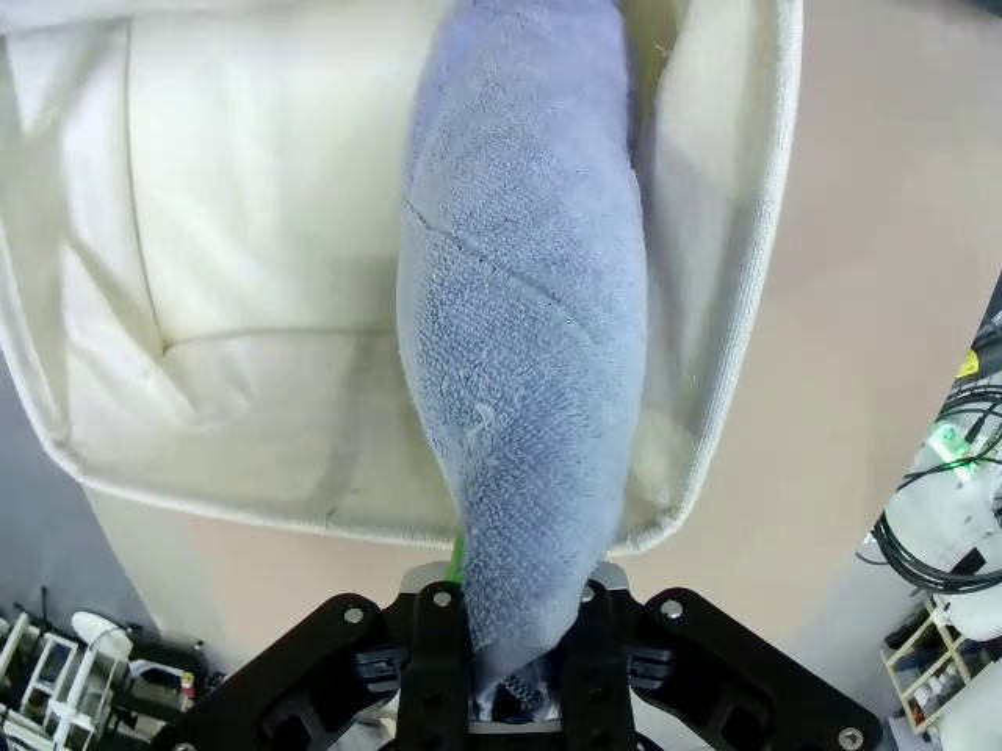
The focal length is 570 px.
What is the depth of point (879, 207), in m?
0.270
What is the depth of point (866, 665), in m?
2.611
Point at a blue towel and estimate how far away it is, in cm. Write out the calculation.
Location: (523, 280)
Opposite edges: (401, 344), (645, 344)
Span in the image = 645 − 401 = 244 px
Actual span ≈ 6.1 cm
Depth = focal length × actual span ÷ span in the image = 570 × 6.1 ÷ 244 = 14.2 cm
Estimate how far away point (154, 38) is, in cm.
20.3
